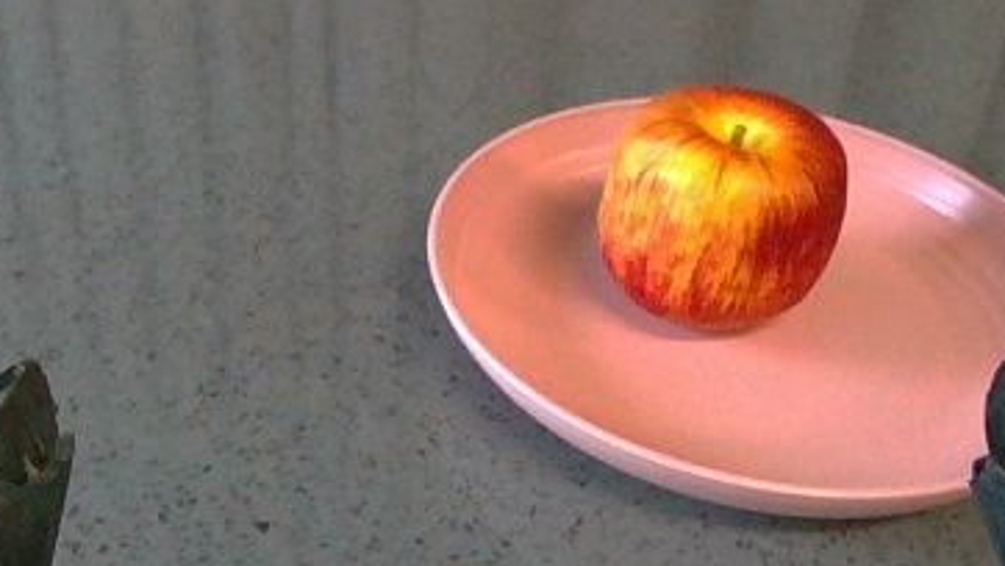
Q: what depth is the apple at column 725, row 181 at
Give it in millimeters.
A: 302mm
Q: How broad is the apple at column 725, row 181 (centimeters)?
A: 6.7cm
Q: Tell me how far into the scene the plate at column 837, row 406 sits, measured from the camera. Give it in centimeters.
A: 31.2cm
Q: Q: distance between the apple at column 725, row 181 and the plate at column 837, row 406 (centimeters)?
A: 7.3cm
